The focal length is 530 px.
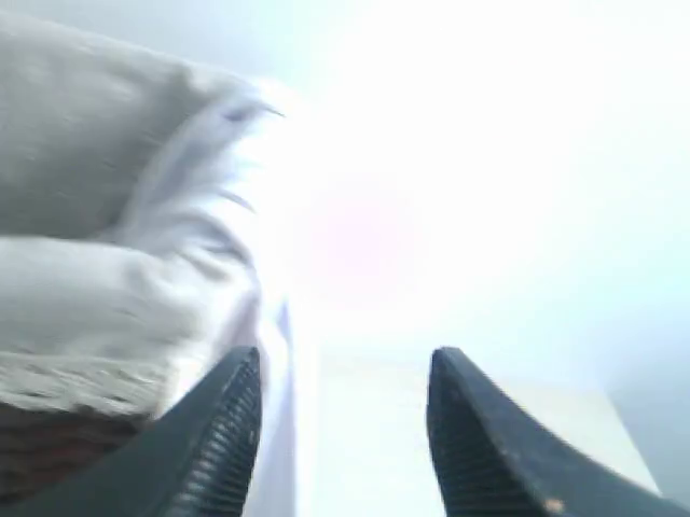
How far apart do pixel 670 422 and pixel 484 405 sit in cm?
80.4

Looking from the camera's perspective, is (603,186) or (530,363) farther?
(530,363)

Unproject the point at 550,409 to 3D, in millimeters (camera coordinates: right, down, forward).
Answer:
(256, 215, 663)

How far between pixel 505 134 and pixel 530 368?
0.330 meters

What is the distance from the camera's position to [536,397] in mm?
674

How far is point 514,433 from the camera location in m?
0.082

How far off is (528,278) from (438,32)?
0.299m

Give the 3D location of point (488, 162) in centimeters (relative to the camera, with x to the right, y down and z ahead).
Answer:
(14.6, -7.5, 53.2)

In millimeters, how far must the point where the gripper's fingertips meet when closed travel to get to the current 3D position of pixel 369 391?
524

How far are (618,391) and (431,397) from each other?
702 mm

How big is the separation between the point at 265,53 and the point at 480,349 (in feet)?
1.431

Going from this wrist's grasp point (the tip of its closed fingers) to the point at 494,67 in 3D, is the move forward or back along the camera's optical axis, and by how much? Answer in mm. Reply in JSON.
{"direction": "forward", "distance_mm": 359}

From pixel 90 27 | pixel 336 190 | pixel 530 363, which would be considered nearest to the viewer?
pixel 90 27

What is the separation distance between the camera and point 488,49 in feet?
1.541

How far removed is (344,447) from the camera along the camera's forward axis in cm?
54.8

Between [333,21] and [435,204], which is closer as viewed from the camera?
[333,21]

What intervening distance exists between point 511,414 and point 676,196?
56.4 centimetres

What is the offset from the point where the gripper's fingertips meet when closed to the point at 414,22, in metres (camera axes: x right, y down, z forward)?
(0.060, -0.218, 0.338)

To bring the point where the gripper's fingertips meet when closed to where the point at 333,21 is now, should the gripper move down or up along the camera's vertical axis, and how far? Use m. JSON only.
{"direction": "up", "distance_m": 0.219}

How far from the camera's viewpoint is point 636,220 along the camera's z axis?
1.861ft

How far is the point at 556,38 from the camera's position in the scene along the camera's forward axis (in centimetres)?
46.4

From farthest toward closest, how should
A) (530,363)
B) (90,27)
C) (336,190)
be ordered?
(530,363)
(336,190)
(90,27)

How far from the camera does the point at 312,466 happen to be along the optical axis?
51.0cm

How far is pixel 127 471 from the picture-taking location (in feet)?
0.228

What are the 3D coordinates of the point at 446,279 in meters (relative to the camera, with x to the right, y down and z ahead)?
(0.120, 0.050, 0.614)

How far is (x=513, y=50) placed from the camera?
46.9 cm
